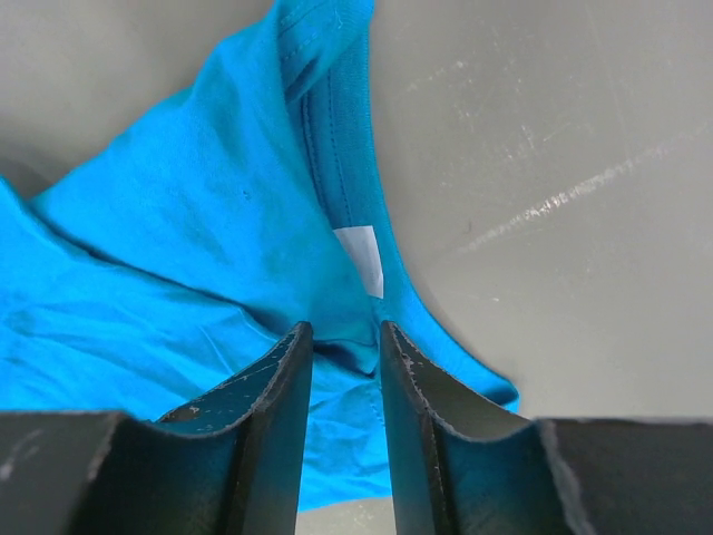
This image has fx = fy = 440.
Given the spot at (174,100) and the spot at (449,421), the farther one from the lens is the spot at (174,100).
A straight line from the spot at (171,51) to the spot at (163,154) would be 1.4 inches long.
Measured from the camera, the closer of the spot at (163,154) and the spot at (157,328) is the spot at (163,154).
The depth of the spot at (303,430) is 4.8 inches.
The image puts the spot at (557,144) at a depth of 5.7 inches.
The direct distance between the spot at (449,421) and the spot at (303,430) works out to 2.5 inches.
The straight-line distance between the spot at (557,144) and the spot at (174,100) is 4.9 inches.
